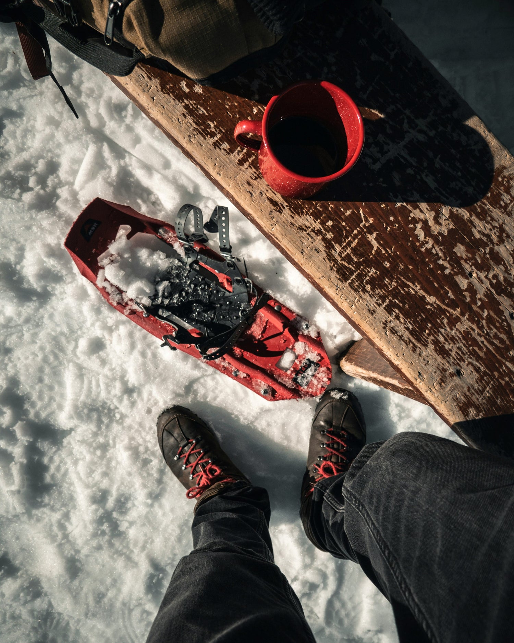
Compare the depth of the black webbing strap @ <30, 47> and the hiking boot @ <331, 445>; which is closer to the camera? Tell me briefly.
the black webbing strap

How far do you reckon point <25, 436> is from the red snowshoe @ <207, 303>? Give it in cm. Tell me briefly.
~39.4 cm

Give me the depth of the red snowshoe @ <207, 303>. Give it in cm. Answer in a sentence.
I'd say 66.9 cm.

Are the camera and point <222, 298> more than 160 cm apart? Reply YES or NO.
NO

